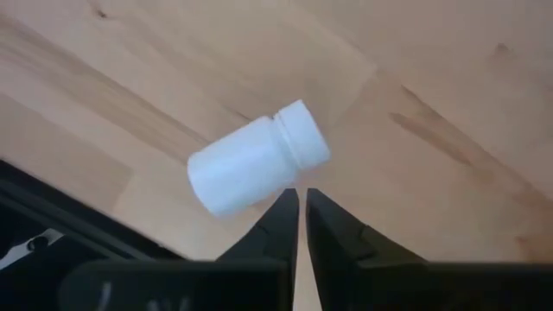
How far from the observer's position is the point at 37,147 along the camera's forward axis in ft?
0.63

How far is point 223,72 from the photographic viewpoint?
6.64 inches

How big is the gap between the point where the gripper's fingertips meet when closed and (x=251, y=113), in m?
0.09

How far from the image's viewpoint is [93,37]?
0.16 meters

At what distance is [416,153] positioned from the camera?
0.18m

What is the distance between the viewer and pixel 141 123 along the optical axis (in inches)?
7.22

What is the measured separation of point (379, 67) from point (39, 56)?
0.674ft

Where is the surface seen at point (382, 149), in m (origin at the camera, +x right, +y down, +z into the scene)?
(0.070, -0.004, 0.184)

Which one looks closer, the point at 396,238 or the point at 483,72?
the point at 483,72

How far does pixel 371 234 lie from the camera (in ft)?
0.22

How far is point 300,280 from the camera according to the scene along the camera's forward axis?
226mm

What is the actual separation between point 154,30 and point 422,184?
7.75 inches

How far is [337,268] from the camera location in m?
0.06

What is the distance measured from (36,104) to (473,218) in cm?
31.1

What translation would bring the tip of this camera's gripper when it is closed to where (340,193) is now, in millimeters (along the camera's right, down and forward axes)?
(35, 9, 88)

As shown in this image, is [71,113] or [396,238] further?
[396,238]

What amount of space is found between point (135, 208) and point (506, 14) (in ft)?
0.87

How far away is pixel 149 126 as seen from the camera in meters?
0.18

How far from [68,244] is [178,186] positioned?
0.10m

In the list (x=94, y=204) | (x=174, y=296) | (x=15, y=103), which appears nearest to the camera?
(x=174, y=296)

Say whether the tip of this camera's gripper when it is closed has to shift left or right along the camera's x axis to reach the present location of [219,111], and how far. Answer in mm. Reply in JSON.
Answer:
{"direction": "left", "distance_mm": 46}

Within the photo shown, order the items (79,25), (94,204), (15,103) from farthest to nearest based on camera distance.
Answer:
(94,204) → (15,103) → (79,25)

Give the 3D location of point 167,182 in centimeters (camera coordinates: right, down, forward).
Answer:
(-7.7, 2.0, 20.0)

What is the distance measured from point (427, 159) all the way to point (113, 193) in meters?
0.22

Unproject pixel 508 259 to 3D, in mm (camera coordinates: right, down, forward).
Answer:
(181, 81, 215)

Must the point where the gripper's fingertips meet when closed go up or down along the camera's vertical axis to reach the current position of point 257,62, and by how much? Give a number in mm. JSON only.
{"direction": "up", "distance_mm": 73}

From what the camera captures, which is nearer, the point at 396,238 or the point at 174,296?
the point at 174,296
